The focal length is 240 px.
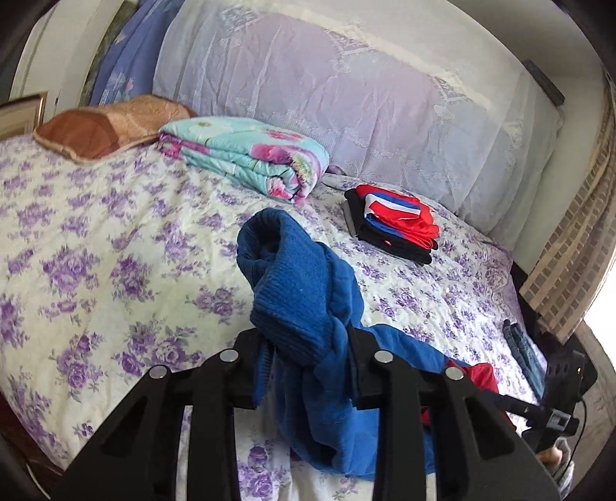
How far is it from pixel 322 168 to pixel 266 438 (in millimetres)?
706

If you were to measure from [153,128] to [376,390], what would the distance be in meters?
0.76

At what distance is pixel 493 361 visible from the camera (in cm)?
35.7

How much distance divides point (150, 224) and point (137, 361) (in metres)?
0.20

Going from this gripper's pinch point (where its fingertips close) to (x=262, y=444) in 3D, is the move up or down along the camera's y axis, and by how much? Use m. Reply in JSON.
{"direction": "down", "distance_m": 0.102}

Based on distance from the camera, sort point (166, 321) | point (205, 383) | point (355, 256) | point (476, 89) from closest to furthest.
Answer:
1. point (205, 383)
2. point (166, 321)
3. point (355, 256)
4. point (476, 89)

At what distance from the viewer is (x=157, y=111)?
554 mm

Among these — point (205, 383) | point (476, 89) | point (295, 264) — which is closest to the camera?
point (205, 383)

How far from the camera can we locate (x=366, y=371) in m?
0.07

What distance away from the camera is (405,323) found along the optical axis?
14.21 inches

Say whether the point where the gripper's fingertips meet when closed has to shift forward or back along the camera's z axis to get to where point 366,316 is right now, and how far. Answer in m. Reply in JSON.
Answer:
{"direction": "forward", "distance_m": 0.206}

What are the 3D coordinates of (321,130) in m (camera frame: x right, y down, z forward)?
(0.060, -0.469, 0.818)

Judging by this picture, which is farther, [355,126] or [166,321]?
[355,126]

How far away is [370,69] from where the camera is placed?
680mm

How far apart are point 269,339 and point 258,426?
106 millimetres

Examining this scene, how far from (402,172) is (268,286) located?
907mm

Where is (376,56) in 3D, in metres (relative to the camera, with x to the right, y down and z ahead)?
(0.273, -0.760, 0.650)

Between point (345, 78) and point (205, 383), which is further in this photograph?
point (345, 78)

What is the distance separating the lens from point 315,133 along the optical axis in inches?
32.50

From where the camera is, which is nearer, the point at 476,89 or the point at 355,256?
the point at 355,256

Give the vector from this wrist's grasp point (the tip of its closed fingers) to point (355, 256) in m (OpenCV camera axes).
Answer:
(0.104, -0.030, 0.357)

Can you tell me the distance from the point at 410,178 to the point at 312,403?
3.040 ft

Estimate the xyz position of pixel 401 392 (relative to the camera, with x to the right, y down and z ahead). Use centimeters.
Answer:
(2.9, 4.2, 5.8)

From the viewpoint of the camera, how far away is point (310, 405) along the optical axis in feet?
0.28

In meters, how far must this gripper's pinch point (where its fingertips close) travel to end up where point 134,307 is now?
0.16

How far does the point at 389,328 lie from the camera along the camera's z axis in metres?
0.30

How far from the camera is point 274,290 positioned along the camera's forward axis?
0.292 ft
